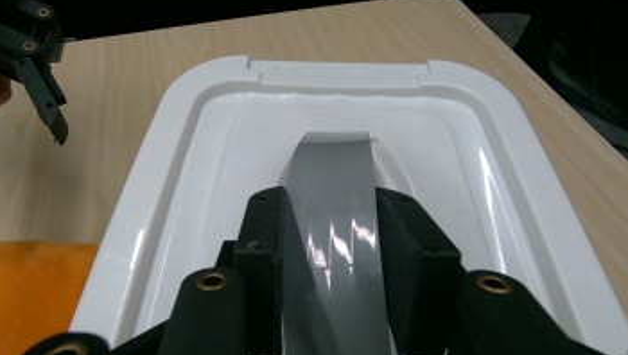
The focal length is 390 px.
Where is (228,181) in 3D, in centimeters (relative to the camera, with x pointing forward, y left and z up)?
(16.6, 3.7, -0.2)

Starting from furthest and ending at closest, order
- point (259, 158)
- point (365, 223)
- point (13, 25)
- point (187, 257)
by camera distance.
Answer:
point (13, 25) > point (259, 158) > point (187, 257) > point (365, 223)

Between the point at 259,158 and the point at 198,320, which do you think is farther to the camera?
the point at 259,158

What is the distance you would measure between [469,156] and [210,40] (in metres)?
0.37

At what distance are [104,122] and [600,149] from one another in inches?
18.52

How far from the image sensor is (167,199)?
5.97 inches

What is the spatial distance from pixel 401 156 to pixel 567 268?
79 mm

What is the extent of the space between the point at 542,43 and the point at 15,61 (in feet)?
5.39

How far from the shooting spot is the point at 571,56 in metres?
1.47

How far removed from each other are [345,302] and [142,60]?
43.1 cm

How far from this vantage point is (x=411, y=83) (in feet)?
0.67

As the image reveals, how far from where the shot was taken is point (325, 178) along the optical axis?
109 millimetres

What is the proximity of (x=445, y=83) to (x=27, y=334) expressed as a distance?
8.85 inches

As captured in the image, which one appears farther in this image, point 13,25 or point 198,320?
point 13,25

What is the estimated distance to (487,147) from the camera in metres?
0.19

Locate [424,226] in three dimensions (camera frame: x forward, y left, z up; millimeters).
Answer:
(84, -23, -11)

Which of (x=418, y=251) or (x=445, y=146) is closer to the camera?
(x=418, y=251)

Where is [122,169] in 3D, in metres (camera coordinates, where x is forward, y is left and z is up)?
(0.333, 0.168, 0.007)

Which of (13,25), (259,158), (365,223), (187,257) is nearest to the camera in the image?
(365,223)

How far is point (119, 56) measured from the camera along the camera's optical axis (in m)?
0.43

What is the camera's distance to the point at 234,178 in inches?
6.60

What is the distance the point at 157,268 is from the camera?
12.6 centimetres

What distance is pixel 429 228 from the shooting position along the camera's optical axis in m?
0.08
